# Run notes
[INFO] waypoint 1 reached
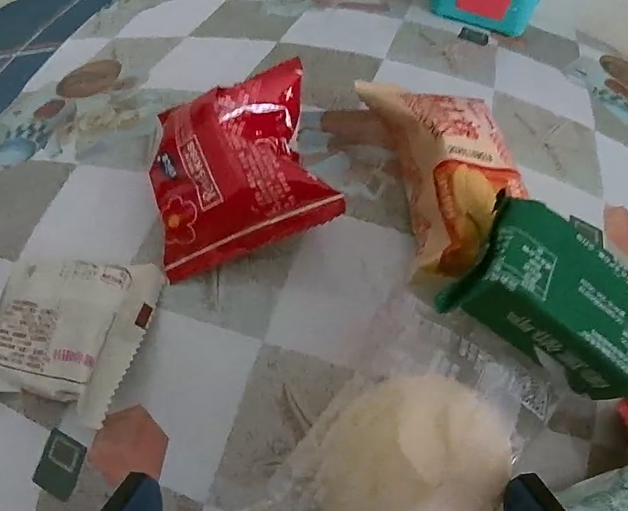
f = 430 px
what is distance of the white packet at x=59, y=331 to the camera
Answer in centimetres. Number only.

13.8

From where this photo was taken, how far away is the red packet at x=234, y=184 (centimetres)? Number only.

14.8

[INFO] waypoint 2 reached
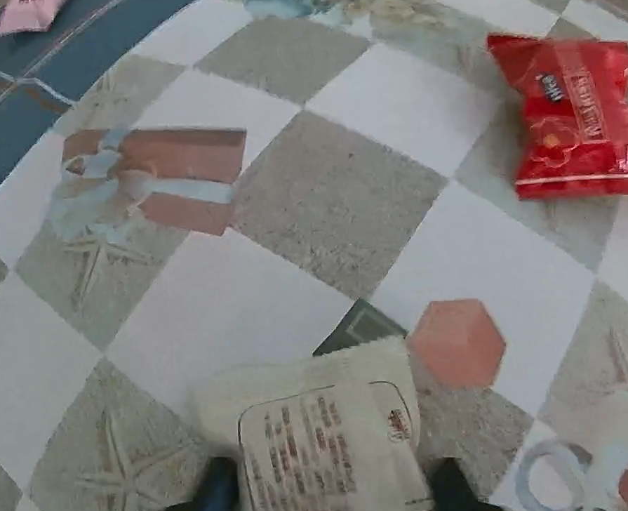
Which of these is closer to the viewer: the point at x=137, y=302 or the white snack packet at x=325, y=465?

white snack packet at x=325, y=465

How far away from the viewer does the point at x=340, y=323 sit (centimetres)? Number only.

13.4

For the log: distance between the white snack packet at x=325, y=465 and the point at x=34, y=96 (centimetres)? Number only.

24.9

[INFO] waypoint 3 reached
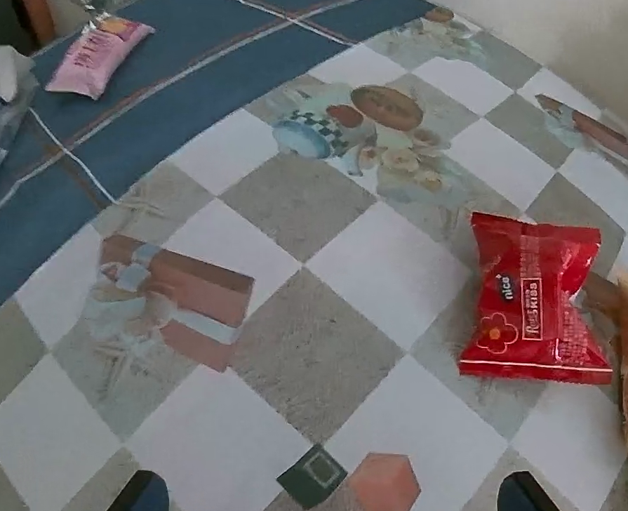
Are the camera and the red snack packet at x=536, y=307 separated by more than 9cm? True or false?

True

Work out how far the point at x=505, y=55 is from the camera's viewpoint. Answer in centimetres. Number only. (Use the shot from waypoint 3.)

34.2

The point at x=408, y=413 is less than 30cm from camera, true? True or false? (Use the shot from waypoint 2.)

True

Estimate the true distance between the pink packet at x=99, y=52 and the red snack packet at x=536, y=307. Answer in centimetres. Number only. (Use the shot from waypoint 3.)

34.5

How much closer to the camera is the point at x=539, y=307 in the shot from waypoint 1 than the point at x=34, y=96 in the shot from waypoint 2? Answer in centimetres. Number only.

10.0

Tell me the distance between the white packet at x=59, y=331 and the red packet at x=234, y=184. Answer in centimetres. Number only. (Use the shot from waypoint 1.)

8.3

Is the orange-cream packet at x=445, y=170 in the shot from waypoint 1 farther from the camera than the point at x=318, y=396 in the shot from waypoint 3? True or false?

False

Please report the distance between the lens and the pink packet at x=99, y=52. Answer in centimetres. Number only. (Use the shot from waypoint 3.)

28.6

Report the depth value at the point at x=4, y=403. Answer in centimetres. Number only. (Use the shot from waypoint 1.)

14.2

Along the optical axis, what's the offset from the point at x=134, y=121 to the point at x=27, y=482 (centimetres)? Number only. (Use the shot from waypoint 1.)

-9.4

